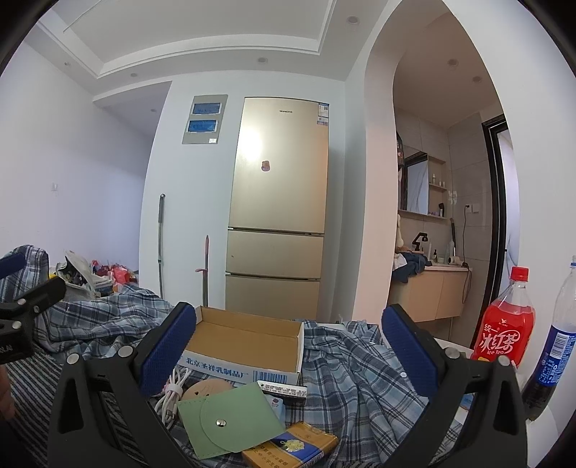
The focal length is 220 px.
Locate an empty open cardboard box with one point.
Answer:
(244, 341)

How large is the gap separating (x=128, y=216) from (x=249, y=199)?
9.423 ft

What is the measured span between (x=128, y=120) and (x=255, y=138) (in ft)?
9.033

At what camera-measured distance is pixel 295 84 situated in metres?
1.674

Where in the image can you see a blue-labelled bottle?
(554,345)

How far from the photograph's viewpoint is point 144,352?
62 mm

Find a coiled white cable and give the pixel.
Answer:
[172, 388]

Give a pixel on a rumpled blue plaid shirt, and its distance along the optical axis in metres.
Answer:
[360,364], 0.313 metres

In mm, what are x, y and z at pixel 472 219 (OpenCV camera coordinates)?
(1692, -192, 1490)

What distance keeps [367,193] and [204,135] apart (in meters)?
1.380

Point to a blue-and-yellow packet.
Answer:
(295, 446)

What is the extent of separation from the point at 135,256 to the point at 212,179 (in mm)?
2518

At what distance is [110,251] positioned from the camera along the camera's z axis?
99.30 inches

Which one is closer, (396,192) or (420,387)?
(420,387)

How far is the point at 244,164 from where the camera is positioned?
3.814ft

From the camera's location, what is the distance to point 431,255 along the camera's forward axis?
176.0cm

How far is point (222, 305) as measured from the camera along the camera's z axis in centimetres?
169.1

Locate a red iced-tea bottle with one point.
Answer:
(504, 324)

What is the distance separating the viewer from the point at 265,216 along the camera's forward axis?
1.179m

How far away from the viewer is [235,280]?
1182 millimetres

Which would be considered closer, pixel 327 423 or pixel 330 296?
pixel 327 423

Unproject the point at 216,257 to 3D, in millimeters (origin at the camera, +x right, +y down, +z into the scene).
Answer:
(-556, 138, 1680)

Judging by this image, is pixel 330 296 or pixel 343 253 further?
pixel 330 296
